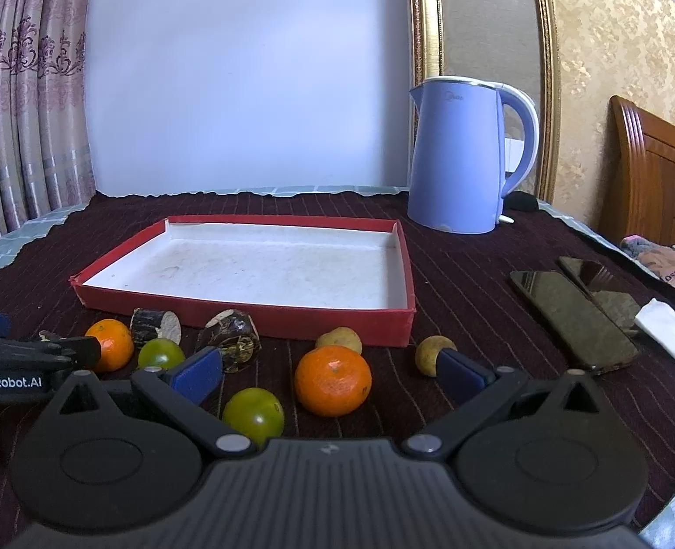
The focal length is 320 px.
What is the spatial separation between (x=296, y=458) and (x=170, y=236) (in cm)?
43.5

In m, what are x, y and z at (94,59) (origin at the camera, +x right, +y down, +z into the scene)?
(-0.947, -0.843, 0.788)

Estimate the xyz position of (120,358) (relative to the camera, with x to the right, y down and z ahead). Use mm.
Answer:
(-158, 62, 193)

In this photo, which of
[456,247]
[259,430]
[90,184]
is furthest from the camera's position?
[90,184]

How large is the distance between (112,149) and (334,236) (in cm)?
111.5

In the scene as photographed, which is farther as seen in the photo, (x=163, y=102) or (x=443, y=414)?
(x=163, y=102)

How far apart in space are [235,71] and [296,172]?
1.259 ft

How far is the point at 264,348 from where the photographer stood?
0.23 m

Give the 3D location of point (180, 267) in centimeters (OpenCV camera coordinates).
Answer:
(-18.3, -0.8, 34.9)

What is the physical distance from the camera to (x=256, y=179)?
3.184 ft

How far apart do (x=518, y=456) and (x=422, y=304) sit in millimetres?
242

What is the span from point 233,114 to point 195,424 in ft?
3.34

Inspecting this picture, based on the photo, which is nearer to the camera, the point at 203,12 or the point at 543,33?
the point at 543,33

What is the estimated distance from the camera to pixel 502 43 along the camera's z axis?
23.82 inches

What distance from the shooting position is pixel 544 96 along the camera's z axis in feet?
2.10

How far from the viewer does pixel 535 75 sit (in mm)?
625

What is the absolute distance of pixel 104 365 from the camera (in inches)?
7.28

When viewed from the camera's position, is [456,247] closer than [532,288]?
No

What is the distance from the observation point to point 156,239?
0.39 metres

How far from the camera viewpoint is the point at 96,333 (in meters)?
0.19

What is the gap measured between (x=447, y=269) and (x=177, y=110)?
39.39 inches

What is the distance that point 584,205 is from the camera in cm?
78.2

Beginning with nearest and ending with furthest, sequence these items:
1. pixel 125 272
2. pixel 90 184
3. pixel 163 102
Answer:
pixel 125 272, pixel 163 102, pixel 90 184
